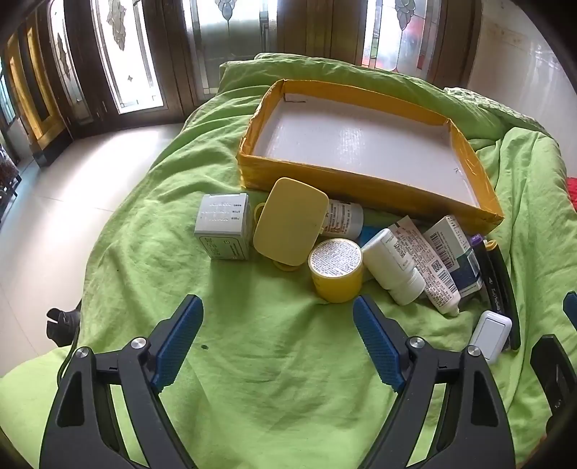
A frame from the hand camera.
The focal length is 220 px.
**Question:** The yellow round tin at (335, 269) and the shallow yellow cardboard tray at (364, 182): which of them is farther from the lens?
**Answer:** The shallow yellow cardboard tray.

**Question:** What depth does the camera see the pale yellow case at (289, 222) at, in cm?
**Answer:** Around 16.4cm.

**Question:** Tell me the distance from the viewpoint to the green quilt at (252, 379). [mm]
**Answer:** Close to 122mm.

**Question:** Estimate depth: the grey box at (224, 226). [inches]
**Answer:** Somewhere near 5.6in.

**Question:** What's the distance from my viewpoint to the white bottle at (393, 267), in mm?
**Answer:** 147mm from the camera.

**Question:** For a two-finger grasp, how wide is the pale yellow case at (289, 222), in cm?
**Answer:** Looks like 4.5cm.

